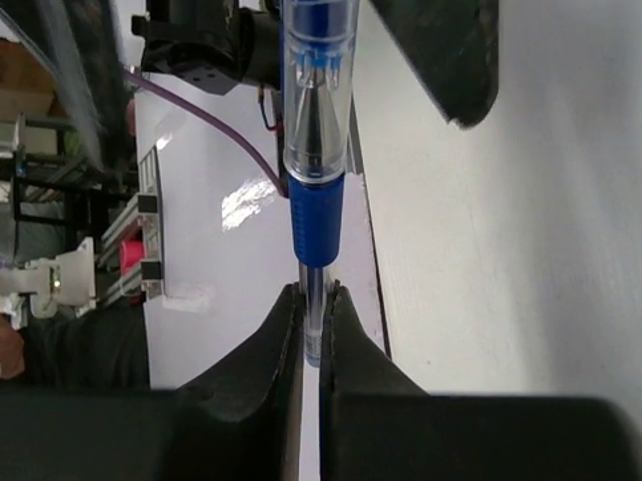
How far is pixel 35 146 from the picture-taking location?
3.57 m

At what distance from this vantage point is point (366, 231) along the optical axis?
1.300 feet

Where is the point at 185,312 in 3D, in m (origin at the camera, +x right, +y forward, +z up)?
(-0.188, 0.730, -0.101)

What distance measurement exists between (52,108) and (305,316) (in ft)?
15.97

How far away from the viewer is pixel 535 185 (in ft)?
0.92

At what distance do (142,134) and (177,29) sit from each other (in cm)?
60.5

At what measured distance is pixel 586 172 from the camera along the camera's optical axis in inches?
10.00

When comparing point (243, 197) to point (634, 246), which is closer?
point (634, 246)

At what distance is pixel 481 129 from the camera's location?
0.31 m

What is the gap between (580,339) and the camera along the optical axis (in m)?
0.26

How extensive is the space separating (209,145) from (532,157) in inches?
18.65

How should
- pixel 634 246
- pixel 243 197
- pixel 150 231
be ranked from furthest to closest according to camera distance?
pixel 150 231 > pixel 243 197 > pixel 634 246

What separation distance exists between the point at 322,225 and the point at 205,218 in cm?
59.0

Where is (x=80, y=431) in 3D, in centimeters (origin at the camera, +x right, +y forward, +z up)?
(-1.5, 3.3, -1.2)

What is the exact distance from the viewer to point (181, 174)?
758 millimetres

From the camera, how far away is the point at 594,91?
0.825 ft

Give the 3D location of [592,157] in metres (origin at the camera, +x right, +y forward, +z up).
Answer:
(0.135, 0.252, 0.041)

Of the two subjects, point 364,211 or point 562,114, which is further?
point 364,211

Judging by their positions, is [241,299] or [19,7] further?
[241,299]

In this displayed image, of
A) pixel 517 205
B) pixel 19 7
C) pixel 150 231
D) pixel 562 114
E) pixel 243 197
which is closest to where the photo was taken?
pixel 19 7

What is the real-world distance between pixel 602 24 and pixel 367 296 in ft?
0.76

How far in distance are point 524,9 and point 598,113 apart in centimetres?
7.9

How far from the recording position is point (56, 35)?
7.8 centimetres
